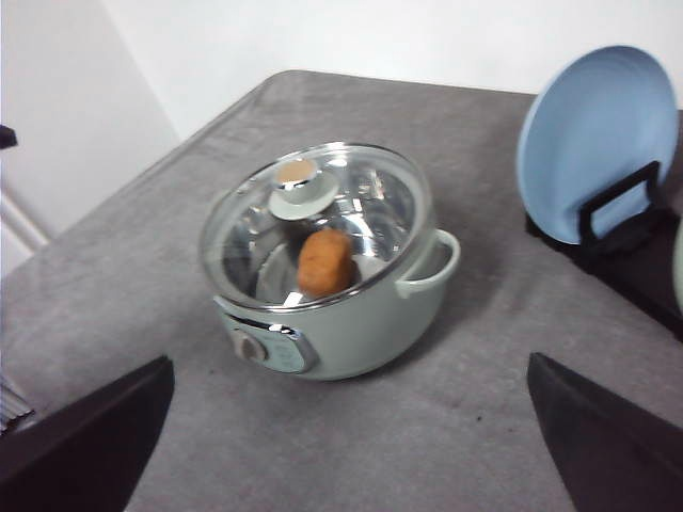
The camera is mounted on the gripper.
> Which of the spot at (x=292, y=78) and the spot at (x=86, y=173) is at the front, depth-wise?
The spot at (x=292, y=78)
> Report the depth value at the spot at (x=225, y=344).
Approximately 576 millimetres
> What's the range from the camera to the spot at (x=260, y=158)?
Approximately 852 millimetres
> need distance the spot at (x=462, y=53) to the spot at (x=416, y=110)
Approximately 117 millimetres
> Find out if the spot at (x=416, y=110) is farther than 2000 millimetres from the camera
Reply YES or NO.
NO
> the depth at the spot at (x=143, y=196)?
Approximately 859 millimetres
